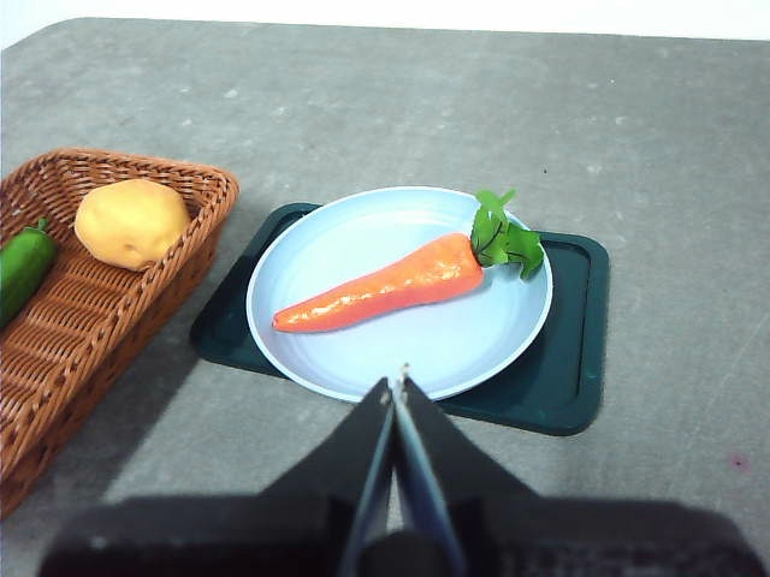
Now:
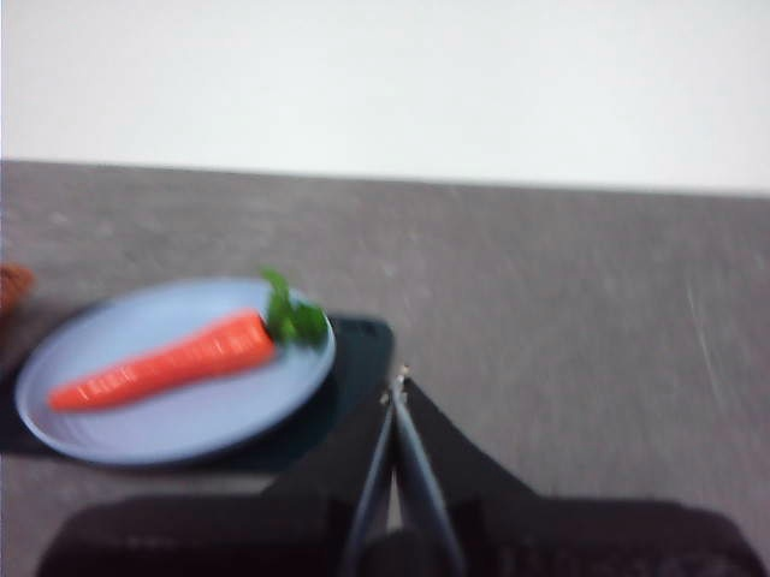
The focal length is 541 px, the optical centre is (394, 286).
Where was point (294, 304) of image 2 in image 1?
[505, 225]
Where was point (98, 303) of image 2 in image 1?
[293, 204]
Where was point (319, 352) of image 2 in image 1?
[530, 281]
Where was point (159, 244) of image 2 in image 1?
[335, 128]
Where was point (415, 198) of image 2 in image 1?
[616, 62]
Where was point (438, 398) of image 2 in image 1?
[668, 342]
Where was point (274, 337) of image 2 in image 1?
[482, 261]
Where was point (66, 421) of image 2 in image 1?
[291, 342]
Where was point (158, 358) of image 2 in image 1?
[370, 283]
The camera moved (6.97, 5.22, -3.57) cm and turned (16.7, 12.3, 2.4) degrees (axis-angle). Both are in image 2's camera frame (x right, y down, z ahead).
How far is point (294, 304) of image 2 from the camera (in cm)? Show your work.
Match in image 1: (505, 225)
Lens distortion: small
With the camera's turn undone = (505, 225) rotated by (-16.7, -12.3, -2.4) degrees = (388, 382)
Disparity in x = 388 - 294 = 94 px
Pixels from centre = 388 - 394 = -6 px
Depth = (focal length · move right - pixels from centre · move ahead) / disparity = (541 · 6.97 - (-6) · (-3.57)) / 94 = (3770.77 - 21.42) / 94 = 3749.35 / 94 = 39.9 cm
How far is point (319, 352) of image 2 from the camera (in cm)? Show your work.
Match in image 1: (530, 281)
Lens distortion: small
With the camera's turn undone = (530, 281) rotated by (-16.7, -12.3, -2.4) degrees = (416, 438)
Disparity in x = 416 - 319 = 97 px
Pixels from centre = 416 - 394 = 22 px
Depth = (focal length · move right - pixels from centre · move ahead) / disparity = (541 · 6.97 - 22 · (-3.57)) / 97 = (3770.77 - (-78.54)) / 97 = 3849.31 / 97 = 39.7 cm
